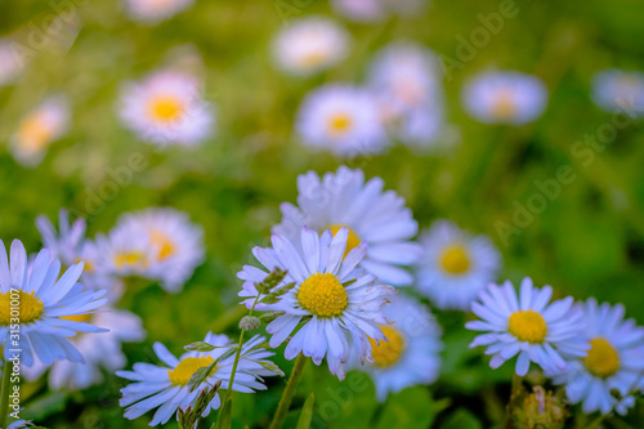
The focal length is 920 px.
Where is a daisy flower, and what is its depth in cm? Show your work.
Location: (180, 372)
Opposite edges: (120, 401), (273, 353)
Span in the image = sqrt((273 - 120)^2 + (401 - 353)^2) = 160 px
True span ≈ 2.5 cm
Distance = focal length * true span / span in the image = 920 * 2.5 / 160 = 14.4 cm
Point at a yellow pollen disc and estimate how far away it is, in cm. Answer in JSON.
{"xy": [322, 295], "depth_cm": 14.4}
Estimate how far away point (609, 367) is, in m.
0.17
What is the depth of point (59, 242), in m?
0.18
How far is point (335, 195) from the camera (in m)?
0.17
